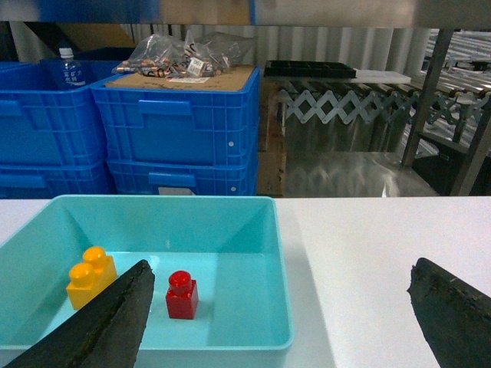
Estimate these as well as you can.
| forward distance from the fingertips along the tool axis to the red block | 6.7 in |
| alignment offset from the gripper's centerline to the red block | left by 3.5 in, down by 8.4 in |
